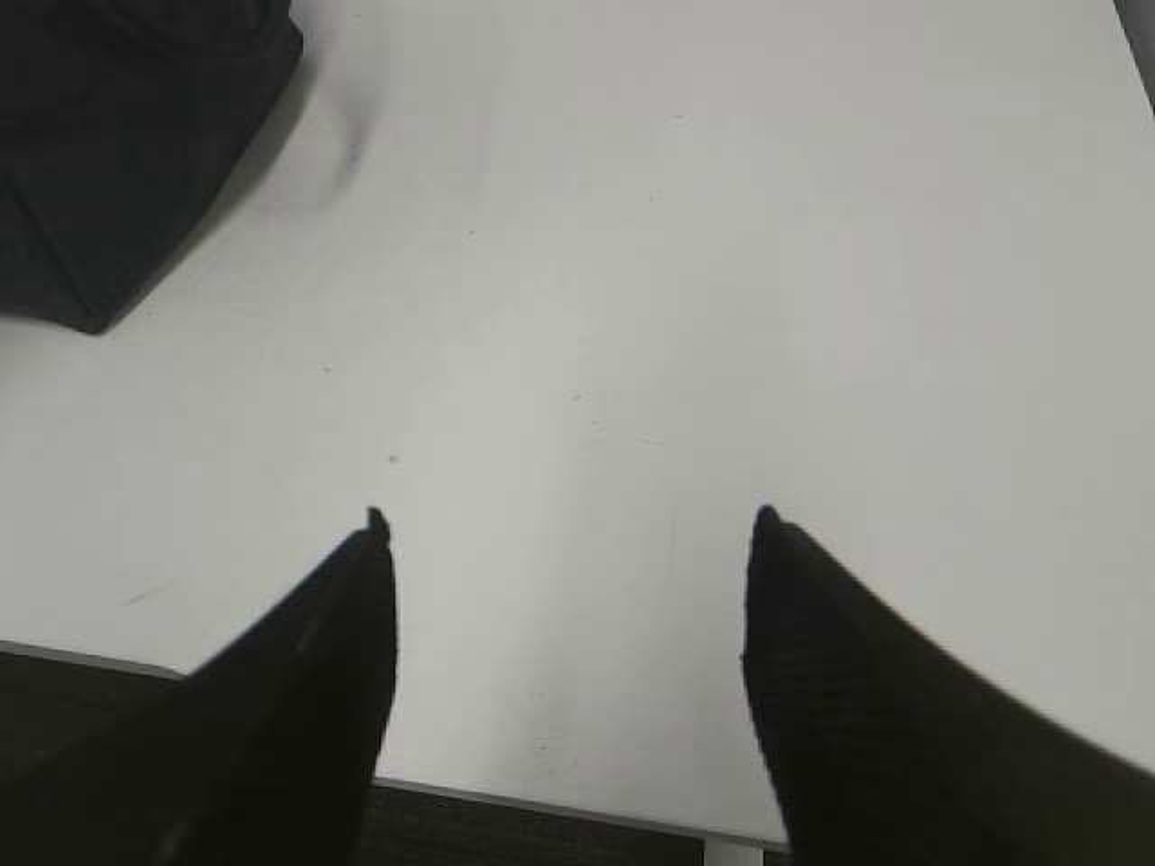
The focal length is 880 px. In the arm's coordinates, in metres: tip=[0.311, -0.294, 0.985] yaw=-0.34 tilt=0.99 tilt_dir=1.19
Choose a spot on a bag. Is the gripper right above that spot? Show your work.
Bag: at (127, 147)
Where the gripper would land: (530, 819)
Offset right in the image ≈ -0.180 m
Offset up in the image ≈ 0.263 m
Image right, in the arm's axes = (cos(yaw), sin(yaw)) = (cos(-0.34), sin(-0.34)) = (0.943, -0.333)
Image up, in the arm's axes = (-sin(yaw), cos(yaw)) = (0.333, 0.943)
Move = offset right · image right + offset up · image up = -0.180 · (0.943, -0.333) + 0.263 · (0.333, 0.943) = (-0.082, 0.308) m
New position = tip + move = (0.311, -0.294) + (-0.082, 0.308) = (0.229, 0.014) m
Length of the move = √((-0.082)² + 0.308²) = 0.319 m
Lined up (within 0.02 m)? 0.319 ≥ 0.02, so no
